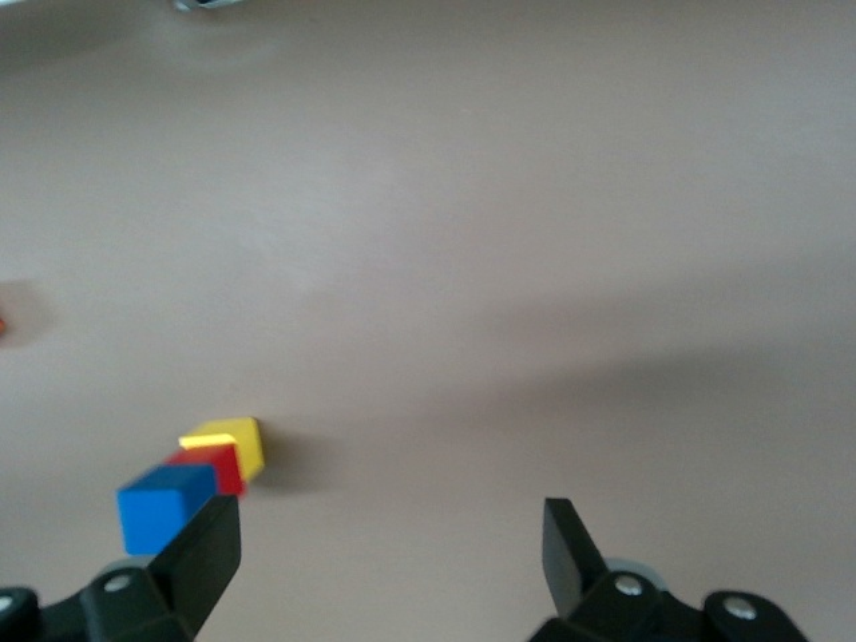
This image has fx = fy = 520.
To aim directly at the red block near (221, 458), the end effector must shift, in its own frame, down.
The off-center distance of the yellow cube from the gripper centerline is 16.4 cm left.
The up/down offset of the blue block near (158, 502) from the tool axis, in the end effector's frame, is 8.6 cm down.
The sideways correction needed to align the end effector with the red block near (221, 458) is 16.0 cm left.
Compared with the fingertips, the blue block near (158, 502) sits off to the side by 17.6 cm left.
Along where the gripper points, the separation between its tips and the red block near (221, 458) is 25.5 cm.
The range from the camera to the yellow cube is 47.5 cm.
